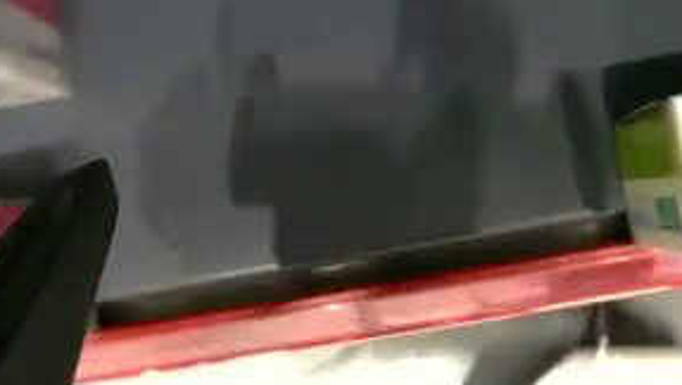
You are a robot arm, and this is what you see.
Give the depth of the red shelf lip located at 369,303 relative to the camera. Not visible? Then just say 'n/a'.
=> 24.2 centimetres
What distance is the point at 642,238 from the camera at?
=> 22.5 centimetres
